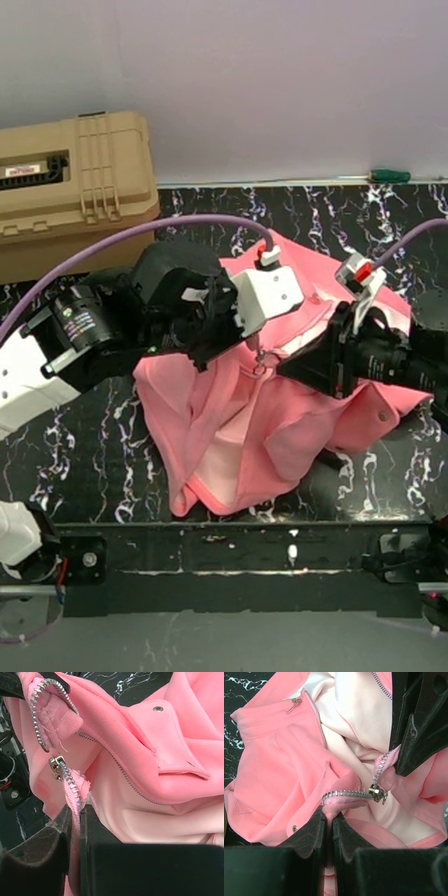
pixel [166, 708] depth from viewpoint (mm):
331
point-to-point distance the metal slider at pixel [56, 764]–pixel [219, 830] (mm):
260
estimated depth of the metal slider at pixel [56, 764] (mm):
138
